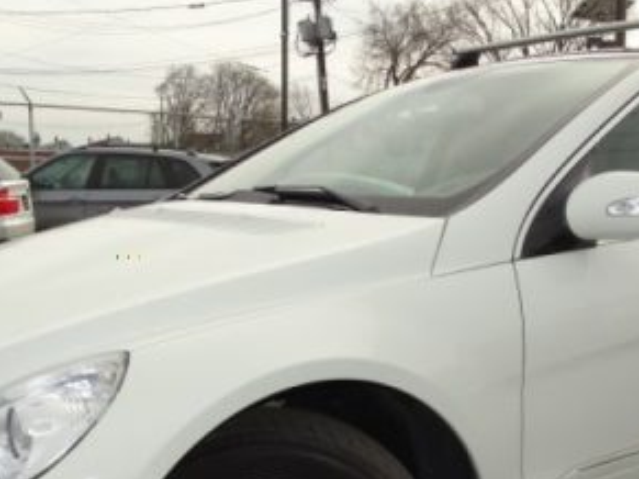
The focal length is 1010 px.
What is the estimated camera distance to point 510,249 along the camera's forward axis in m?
2.45

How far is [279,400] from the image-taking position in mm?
2304

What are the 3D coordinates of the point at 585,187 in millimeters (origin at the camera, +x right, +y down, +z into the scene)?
(646, -125, 2448)

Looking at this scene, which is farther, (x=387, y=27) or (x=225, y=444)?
(x=387, y=27)

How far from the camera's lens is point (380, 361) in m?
2.19

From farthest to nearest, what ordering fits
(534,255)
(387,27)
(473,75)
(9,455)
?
1. (387,27)
2. (473,75)
3. (534,255)
4. (9,455)

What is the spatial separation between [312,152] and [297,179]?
24cm

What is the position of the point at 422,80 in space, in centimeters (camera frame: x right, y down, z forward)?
(36, -55, 360)

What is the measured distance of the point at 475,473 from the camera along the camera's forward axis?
2.33 meters

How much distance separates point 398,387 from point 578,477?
2.04ft

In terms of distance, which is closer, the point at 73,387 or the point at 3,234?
the point at 73,387

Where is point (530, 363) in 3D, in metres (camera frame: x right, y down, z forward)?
(0.51, 0.30, 2.40)

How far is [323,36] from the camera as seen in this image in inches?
1002

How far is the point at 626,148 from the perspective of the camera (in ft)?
9.02

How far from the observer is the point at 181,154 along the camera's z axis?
12.5m

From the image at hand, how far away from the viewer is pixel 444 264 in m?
2.37

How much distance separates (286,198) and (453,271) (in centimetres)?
72

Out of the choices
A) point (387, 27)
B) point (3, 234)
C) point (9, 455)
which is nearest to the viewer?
point (9, 455)

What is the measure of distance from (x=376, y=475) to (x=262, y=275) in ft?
1.65

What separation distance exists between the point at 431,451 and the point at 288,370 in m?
0.51

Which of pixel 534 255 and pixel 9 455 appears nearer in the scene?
pixel 9 455

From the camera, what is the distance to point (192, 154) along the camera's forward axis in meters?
12.7

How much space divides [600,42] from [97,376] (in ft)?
10.0
